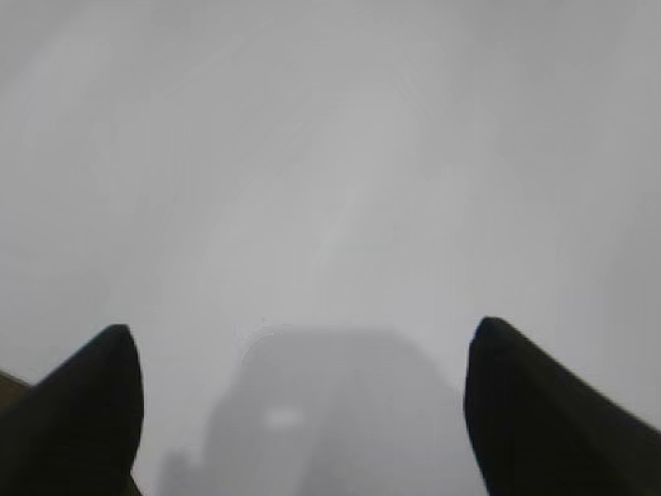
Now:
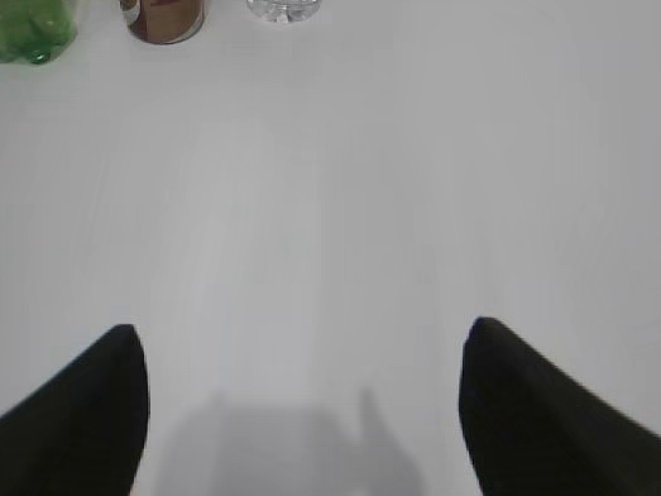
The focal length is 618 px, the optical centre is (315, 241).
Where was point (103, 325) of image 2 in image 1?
[261, 242]
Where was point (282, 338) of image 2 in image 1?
[430, 315]
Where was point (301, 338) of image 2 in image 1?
[450, 322]
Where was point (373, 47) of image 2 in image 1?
[626, 24]
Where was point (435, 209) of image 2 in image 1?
[641, 231]
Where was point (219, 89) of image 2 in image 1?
[439, 29]
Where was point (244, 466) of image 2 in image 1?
[357, 429]
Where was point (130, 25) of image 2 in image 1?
out of view
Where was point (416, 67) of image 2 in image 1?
out of view
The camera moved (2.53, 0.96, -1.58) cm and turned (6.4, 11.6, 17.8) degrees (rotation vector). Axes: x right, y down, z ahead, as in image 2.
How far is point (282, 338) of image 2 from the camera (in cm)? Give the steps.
Match in image 1: (430, 315)
Lens distortion: small
With the camera's turn undone = (430, 315) rotated by (-6.4, -11.6, -17.8) degrees = (334, 363)
Disparity in x = 334 - 282 = 52 px
Pixels from centre = 334 - 315 = 19 px
Depth = (focal length × move right - pixels from centre × move ahead) / disparity = (618 × 2.53 - 19 × (-1.58)) / 52 = (1563.54 - (-30.02)) / 52 = 1593.56 / 52 = 30.6 cm
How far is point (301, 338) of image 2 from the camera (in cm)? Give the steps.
Match in image 1: (450, 322)
Lens distortion: small
With the camera's turn undone = (450, 322) rotated by (-6.4, -11.6, -17.8) degrees = (354, 364)
Disparity in x = 354 - 301 = 53 px
Pixels from centre = 354 - 315 = 39 px
Depth = (focal length × move right - pixels from centre × move ahead) / disparity = (618 × 2.53 - 39 × (-1.58)) / 53 = (1563.54 - (-61.62)) / 53 = 1625.16 / 53 = 30.7 cm
